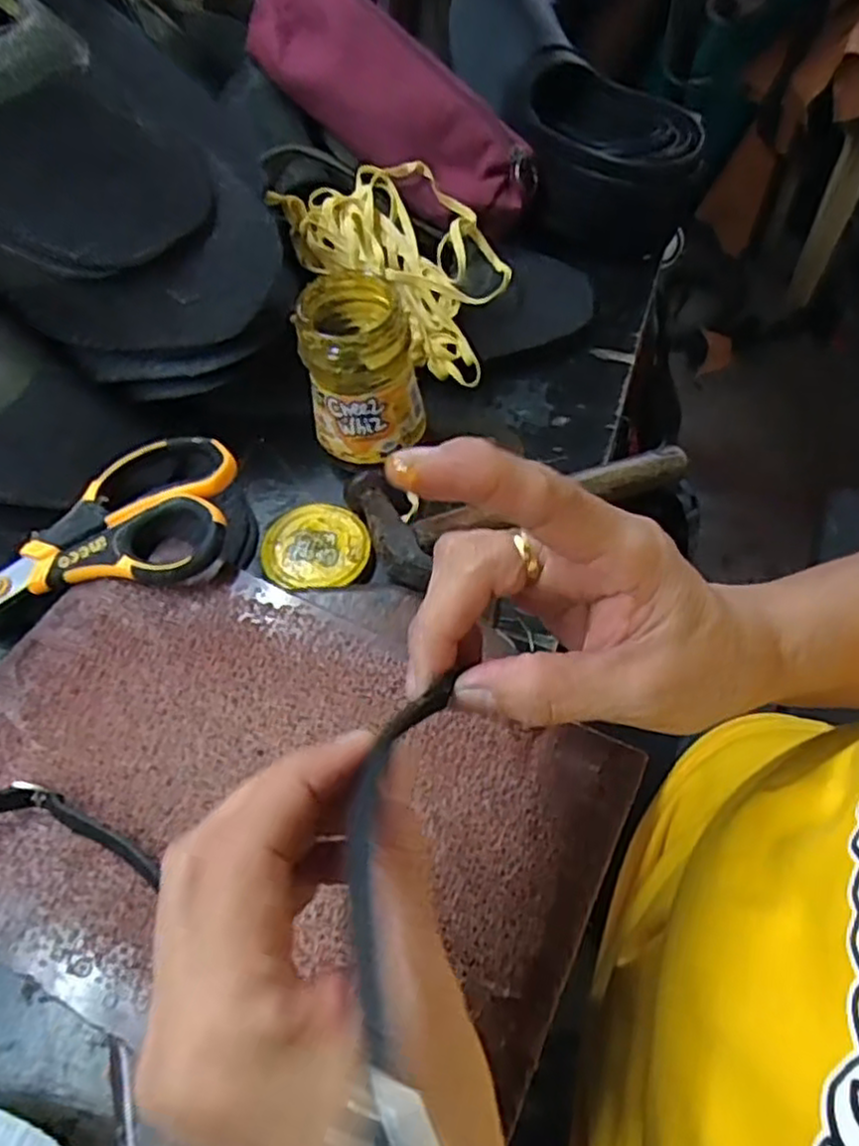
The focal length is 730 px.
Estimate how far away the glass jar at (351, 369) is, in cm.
40.7
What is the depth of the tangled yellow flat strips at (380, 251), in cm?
46.5
